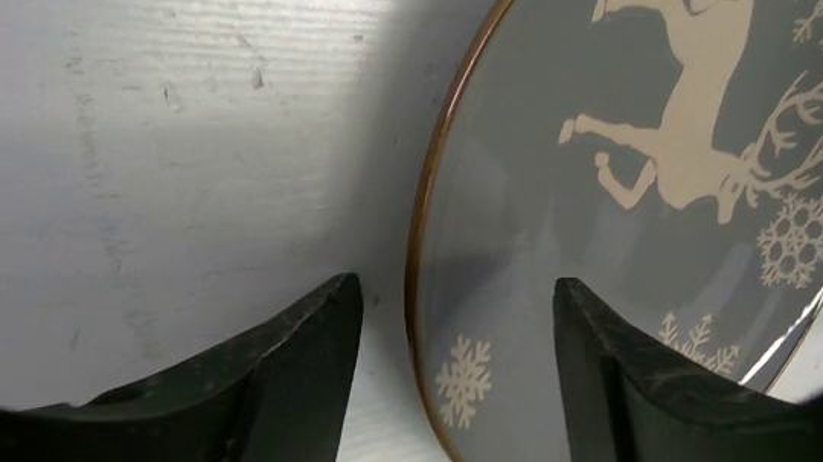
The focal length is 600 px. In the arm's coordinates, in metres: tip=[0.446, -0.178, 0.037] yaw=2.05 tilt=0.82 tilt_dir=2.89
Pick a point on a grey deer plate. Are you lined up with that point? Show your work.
Grey deer plate: at (686, 156)
Where the gripper would land if lowered vertically: (448, 286)
Gap right in the image: about 0.099 m
Gap up in the image: about 0.021 m
Image right, in the arm's axes = (cos(yaw), sin(yaw)) = (cos(2.05), sin(2.05)) = (-0.461, 0.887)
Image up, in the arm's axes = (-sin(yaw), cos(yaw)) = (-0.887, -0.461)
Move = gap right * image right + gap up * image up = 0.099 * (-0.461, 0.887) + 0.021 * (-0.887, -0.461) = (-0.064, 0.078) m
New position = tip + move = (0.446, -0.178) + (-0.064, 0.078) = (0.382, -0.100) m
Length of the move = sqrt((-0.064)^2 + 0.078^2) = 0.101 m
Lined up (within 0.02 m)? 0.101 >= 0.02, so no
